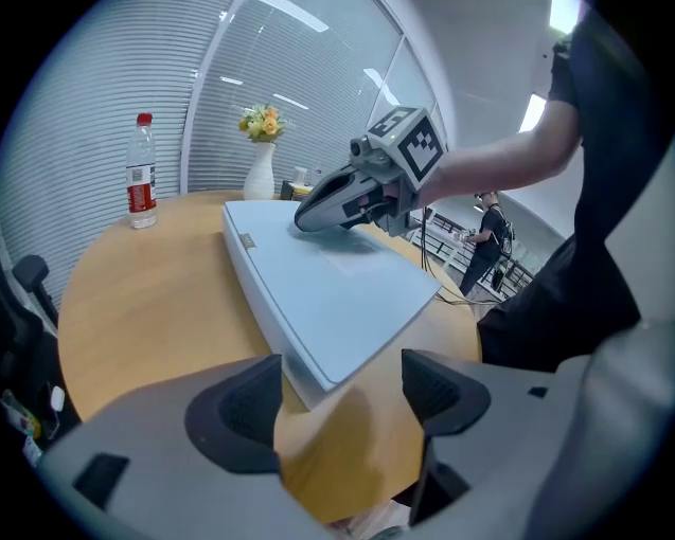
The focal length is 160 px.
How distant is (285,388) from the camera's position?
0.346ft

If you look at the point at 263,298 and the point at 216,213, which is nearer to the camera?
the point at 263,298

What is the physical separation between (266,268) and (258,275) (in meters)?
0.011

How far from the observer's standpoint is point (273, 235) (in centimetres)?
17.4

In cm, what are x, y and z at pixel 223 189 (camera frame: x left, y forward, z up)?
(57.7, 65.5, 41.0)

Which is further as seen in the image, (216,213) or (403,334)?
(216,213)

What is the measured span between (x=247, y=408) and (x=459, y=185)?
0.304 m

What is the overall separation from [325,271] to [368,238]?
0.126 meters

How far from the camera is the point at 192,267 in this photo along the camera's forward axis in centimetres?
17.9

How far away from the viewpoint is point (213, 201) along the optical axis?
1.404ft

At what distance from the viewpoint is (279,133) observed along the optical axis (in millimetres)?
392

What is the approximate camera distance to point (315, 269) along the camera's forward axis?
14.3 centimetres

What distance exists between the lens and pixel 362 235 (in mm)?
257

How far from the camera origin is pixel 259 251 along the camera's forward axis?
0.143m

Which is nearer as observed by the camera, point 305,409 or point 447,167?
point 305,409

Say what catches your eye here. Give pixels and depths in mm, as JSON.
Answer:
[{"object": "laptop", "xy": [317, 284], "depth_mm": 136}]

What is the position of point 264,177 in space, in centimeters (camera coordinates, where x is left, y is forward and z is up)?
(23.3, 44.1, 29.5)

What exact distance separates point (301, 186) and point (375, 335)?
0.639 metres
